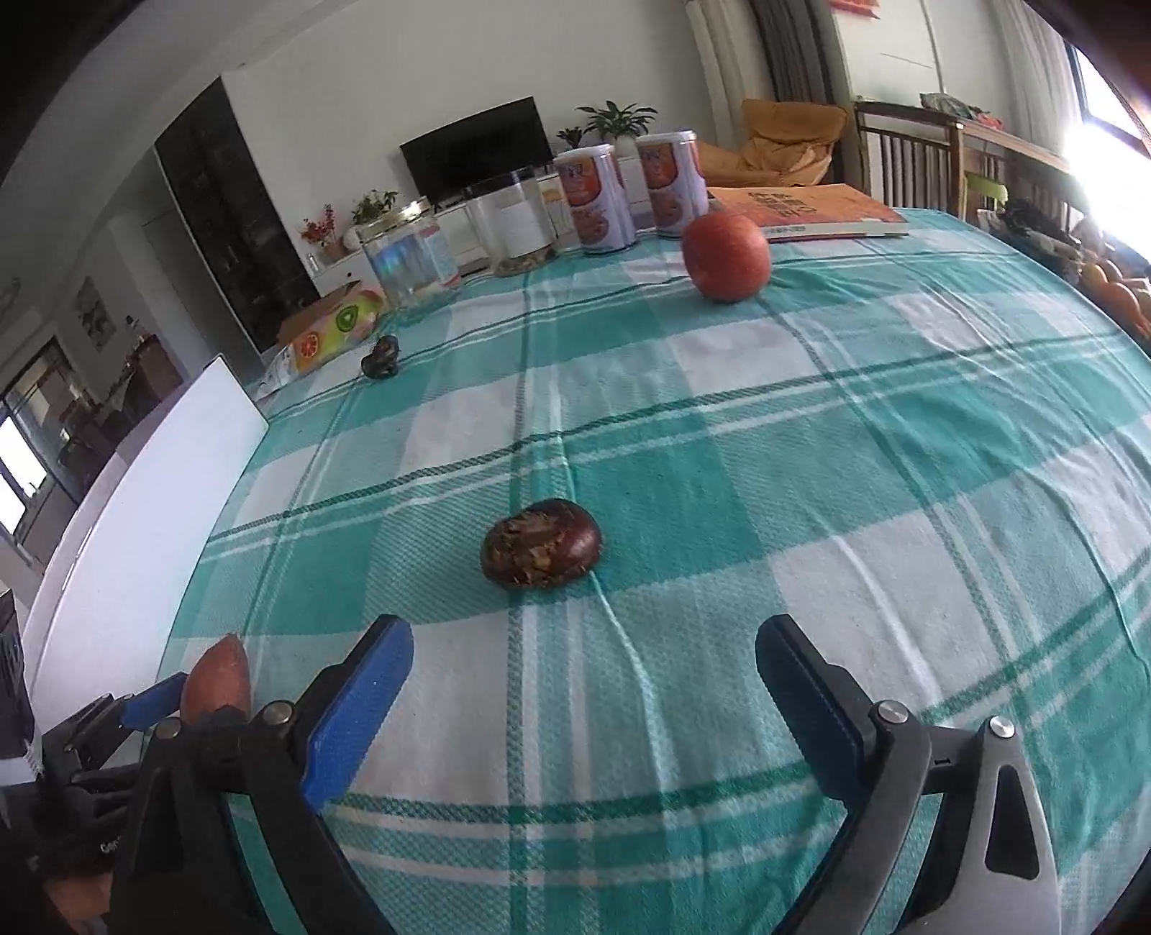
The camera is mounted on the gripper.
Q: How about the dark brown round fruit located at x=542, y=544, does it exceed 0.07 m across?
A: No.
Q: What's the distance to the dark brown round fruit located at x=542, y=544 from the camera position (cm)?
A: About 15.5 cm.
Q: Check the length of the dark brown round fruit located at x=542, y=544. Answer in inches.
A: About 1.8 in.
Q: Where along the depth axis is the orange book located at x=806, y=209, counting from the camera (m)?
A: About 0.356 m.
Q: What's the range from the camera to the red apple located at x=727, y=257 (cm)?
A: About 25.5 cm.
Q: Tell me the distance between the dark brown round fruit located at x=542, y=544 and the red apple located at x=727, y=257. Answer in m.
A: About 0.230 m.
